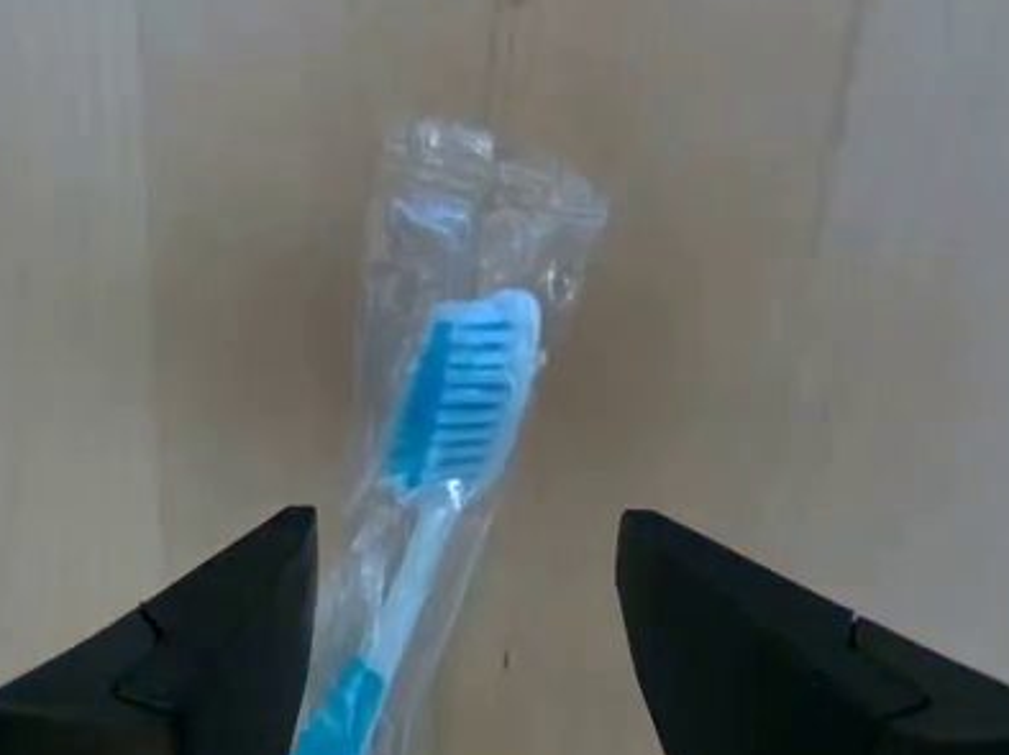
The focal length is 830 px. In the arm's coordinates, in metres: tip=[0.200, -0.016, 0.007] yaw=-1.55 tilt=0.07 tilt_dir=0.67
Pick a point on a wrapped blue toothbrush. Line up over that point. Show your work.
Wrapped blue toothbrush: at (421, 569)
Going straight down, the gripper lands at: (461, 498)
Gap right in the picture ≈ -0.005 m
Gap up in the picture ≈ -0.013 m
Picture right, in the arm's axes = (cos(yaw), sin(yaw)) = (cos(-1.55), sin(-1.55)) = (0.021, -1.000)
Picture up, in the arm's axes = (-sin(yaw), cos(yaw)) = (1.000, 0.021)
Move = gap right × picture right + gap up × picture up = -0.005 × (0.021, -1.000) + (-0.013) × (1.000, 0.021) = (-0.013, 0.005) m
Goal = tip + move = (0.200, -0.016) + (-0.013, 0.005) = (0.187, -0.011) m
Distance to move = √((-0.013)² + 0.005²) = 0.014 m
Lined up to begin with (within 0.02 m)? 0.014 < 0.02, so yes
